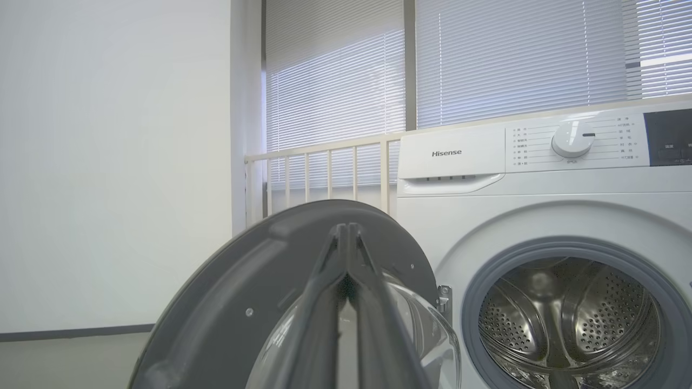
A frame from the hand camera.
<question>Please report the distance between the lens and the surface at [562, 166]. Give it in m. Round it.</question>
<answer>It's 0.41 m away.</answer>
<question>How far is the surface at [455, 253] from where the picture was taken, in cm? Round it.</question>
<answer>It's roughly 52 cm from the lens.</answer>
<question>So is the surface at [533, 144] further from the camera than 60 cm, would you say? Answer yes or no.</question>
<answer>no</answer>
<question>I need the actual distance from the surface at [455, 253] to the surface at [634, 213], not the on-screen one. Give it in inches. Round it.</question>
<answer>Roughly 11 in in a straight line.</answer>
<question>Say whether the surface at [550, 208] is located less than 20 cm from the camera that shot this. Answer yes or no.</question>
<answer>no</answer>
